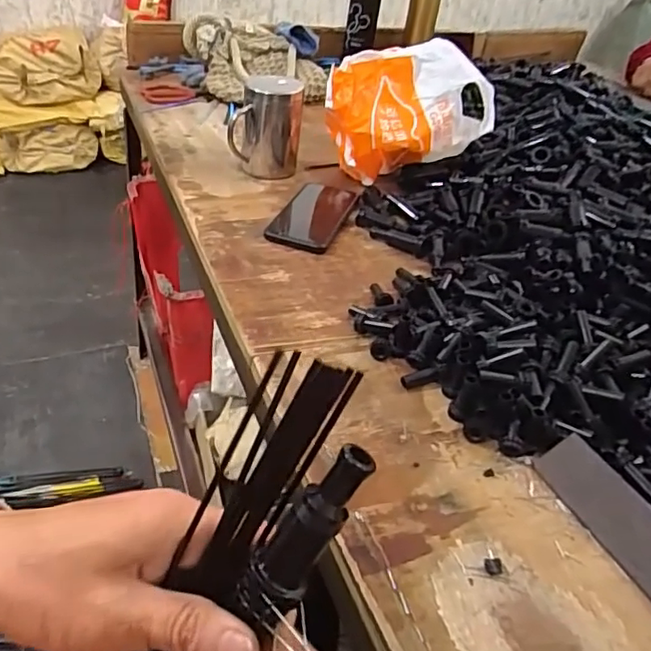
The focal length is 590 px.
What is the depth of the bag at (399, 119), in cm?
77.9
